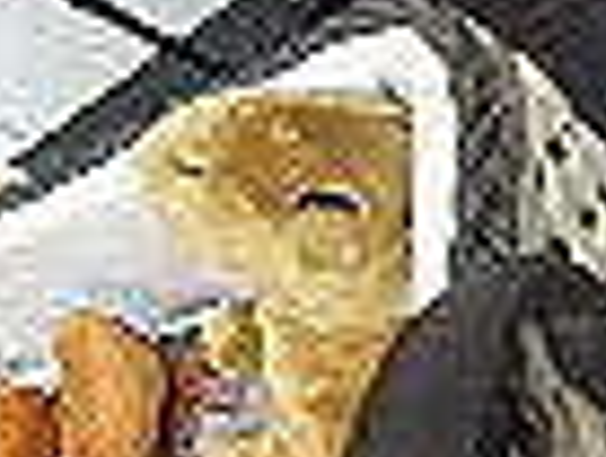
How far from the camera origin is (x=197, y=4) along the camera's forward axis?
171.8 cm

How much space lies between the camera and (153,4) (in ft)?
5.60

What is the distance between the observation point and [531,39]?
1.25 m

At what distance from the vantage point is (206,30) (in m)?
1.78

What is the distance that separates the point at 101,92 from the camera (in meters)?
2.02

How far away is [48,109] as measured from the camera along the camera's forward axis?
81.78 inches
